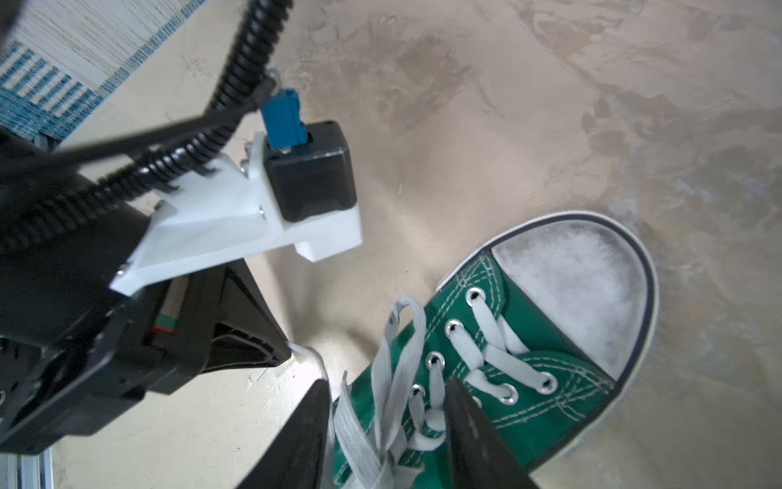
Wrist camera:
Prompt: How far apart are the fingertips and the shoe located at [533, 324]? In millimeters, please. Roughly is fine.
Response: 75 mm.

Prompt: How far are you from the scuffed white toe cap located at [574, 263]? Measure from the fingertips. In millimeters, please. Roughly is fine.
Response: 99 mm.

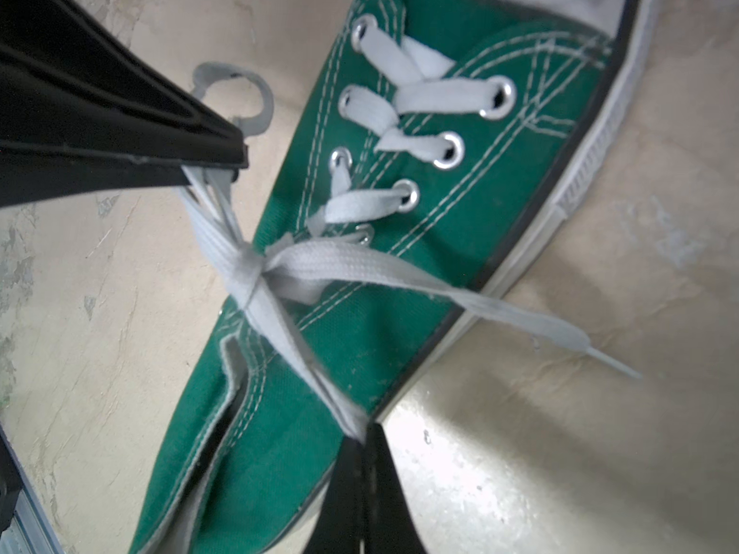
Prompt: How far apart are the fingertips and the knot located at [242, 281]? In millimeters, please. Roughly is fine.
Response: 56 mm.

Prompt: How far are you from the shoe located at [471, 96]? Measure from the fingertips. In millimeters, please. Roughly is fine.
Response: 96 mm.

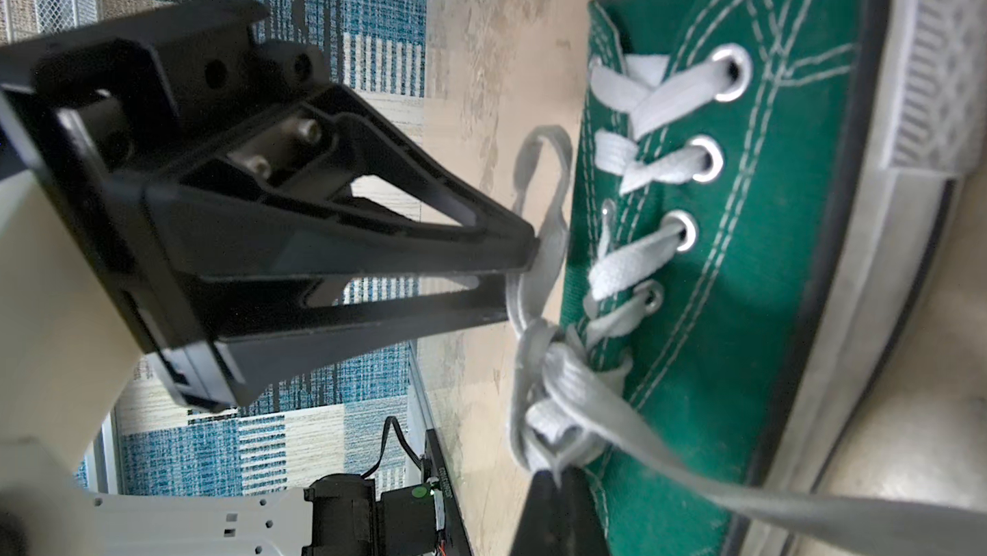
Prompt: How far apart are the fingertips and the sneaker located at [781, 131]? In millimeters, please. Roughly is fine.
Response: 80 mm.

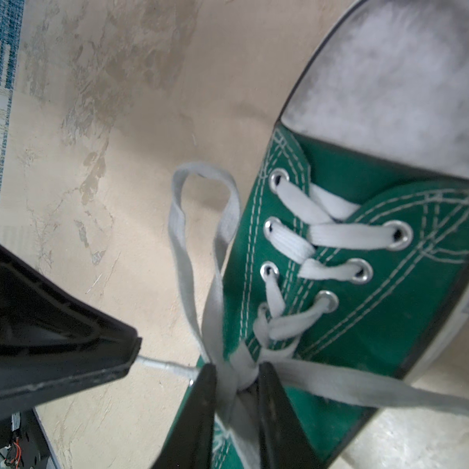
Prompt: How far apart are the fingertips and the scuffed white toe cap located at [399, 93]? In millimeters, please. Roughly is fine.
Response: 103 mm.

